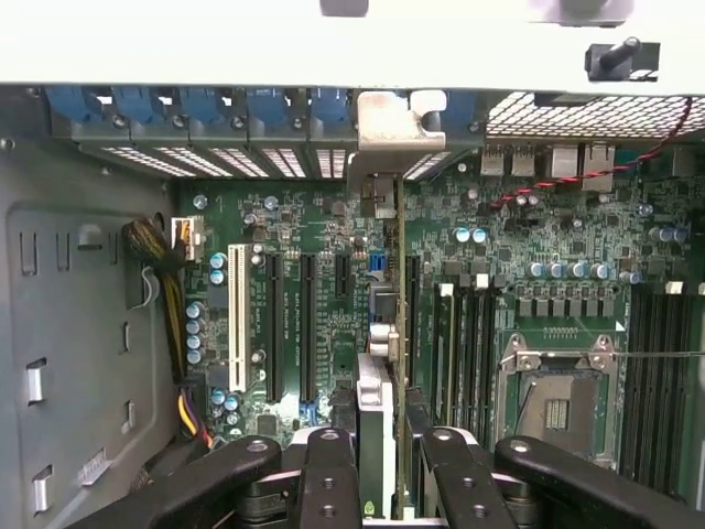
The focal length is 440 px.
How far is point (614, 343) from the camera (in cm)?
27.1
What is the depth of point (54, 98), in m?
0.133
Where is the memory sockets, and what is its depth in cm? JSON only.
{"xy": [474, 353], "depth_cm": 26.6}
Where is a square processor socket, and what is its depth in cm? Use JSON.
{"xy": [556, 402], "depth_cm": 27.2}
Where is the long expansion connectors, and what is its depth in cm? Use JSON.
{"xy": [306, 320], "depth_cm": 26.1}
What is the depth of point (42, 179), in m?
0.145
